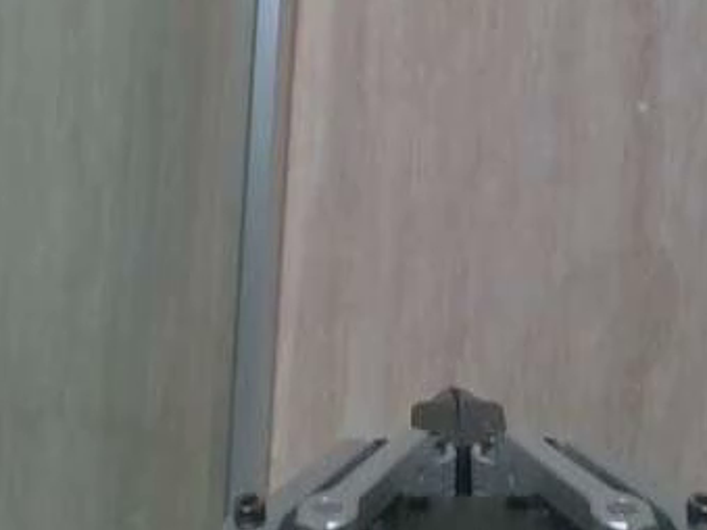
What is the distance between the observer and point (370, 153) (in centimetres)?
69.2

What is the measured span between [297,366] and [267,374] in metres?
0.031

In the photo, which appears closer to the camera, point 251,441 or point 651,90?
point 651,90

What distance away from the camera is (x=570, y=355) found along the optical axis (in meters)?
0.654

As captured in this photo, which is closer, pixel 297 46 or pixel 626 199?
pixel 626 199

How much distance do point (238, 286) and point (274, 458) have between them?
140mm

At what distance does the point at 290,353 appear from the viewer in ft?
2.370

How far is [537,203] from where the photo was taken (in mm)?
652

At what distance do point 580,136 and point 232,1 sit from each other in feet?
1.132

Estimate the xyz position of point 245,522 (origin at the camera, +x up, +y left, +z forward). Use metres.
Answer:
(-0.035, 0.019, 0.131)

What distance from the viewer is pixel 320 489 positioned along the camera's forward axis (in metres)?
0.141

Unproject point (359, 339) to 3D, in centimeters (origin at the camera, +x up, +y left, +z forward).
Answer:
(-5.6, -0.9, 70.3)

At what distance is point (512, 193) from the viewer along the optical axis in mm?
658

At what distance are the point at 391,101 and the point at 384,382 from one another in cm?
21.5

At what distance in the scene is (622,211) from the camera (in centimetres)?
63.3

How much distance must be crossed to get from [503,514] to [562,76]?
559mm

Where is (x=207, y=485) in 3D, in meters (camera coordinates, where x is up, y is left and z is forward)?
(-0.156, 0.135, 0.679)

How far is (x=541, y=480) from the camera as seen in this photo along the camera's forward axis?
0.147 metres

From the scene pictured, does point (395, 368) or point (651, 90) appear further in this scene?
point (395, 368)

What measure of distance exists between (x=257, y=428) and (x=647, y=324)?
1.286 ft

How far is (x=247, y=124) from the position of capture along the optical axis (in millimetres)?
688
